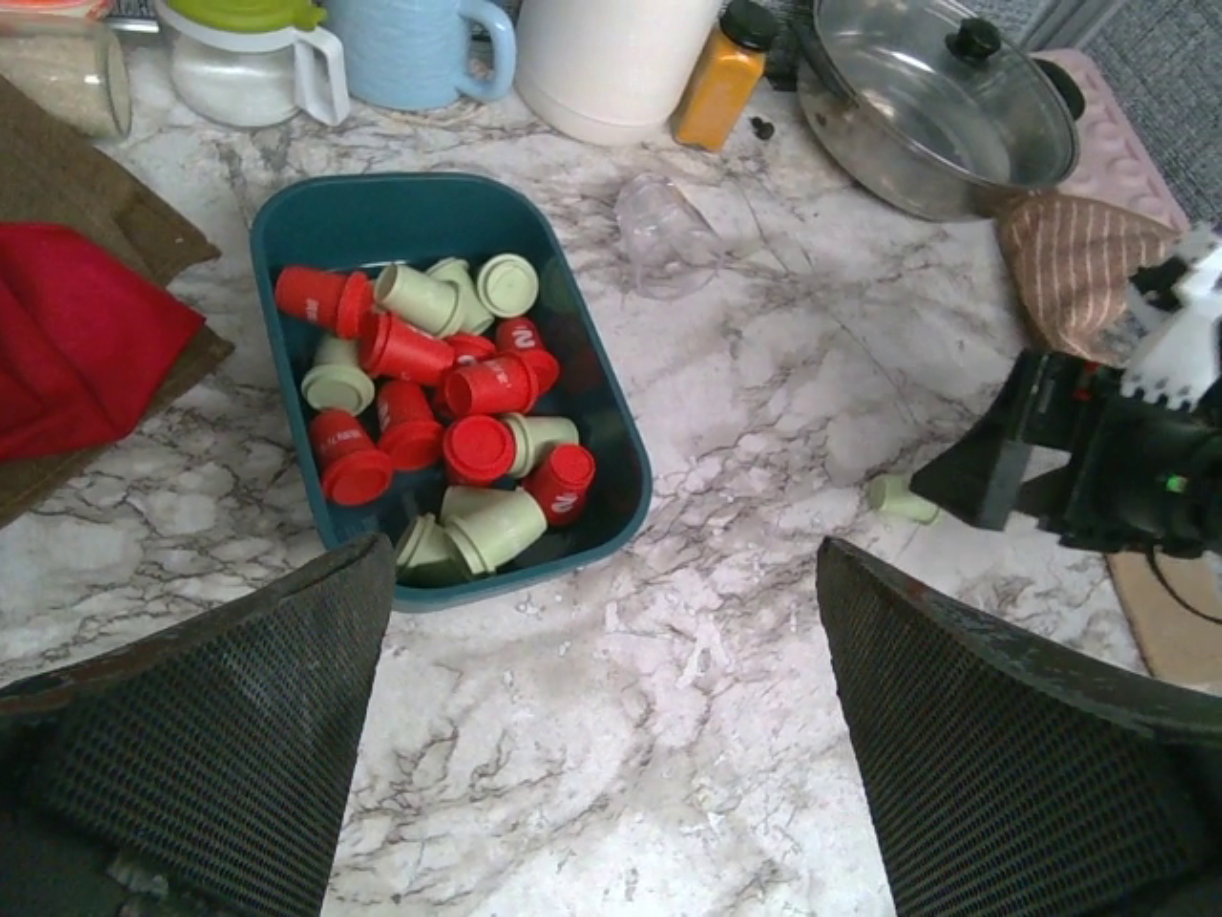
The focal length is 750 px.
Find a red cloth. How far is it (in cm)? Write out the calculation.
Pixel: (96, 335)
Opposite edges: (101, 249), (101, 444)
Size in pixels = 444 - 249 = 195 px
True size ≈ 9.7 cm
Distance from the camera = focal length * true size / size in pixels = 750 * 9.7 / 195 = 37.3 cm
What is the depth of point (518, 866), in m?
0.340
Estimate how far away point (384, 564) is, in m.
0.146
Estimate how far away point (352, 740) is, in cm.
12.9
